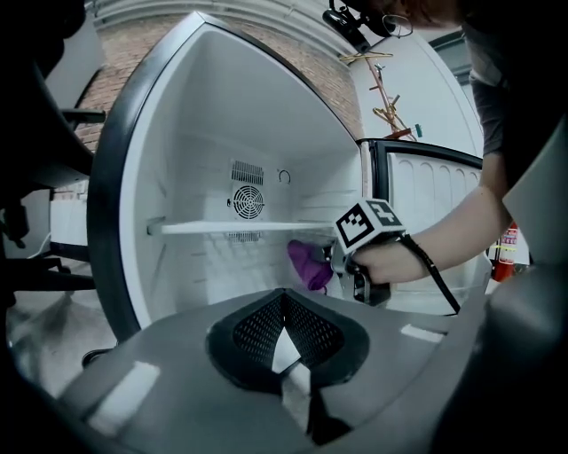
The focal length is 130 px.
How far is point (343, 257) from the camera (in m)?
0.19
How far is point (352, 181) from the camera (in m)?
0.31
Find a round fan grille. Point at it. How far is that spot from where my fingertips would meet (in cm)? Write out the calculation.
Where the fingertips would meet: pixel (292, 287), depth ≈ 11.0 cm
Round fan grille: pixel (248, 202), depth ≈ 32.0 cm
Ahead = object depth - fingertip depth = 32.0 - 11.0 = 21.0 cm
Right of the fingertips ≈ -9.2 cm
Down from the fingertips ≈ -11.1 cm
Total distance = sqrt(ahead^2 + right^2 + down^2) = sqrt(21.0^2 + (-9.2)^2 + (-11.1)^2) = 25.5 cm
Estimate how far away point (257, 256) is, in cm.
36.7
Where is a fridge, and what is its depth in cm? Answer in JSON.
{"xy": [222, 133], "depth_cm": 24.0}
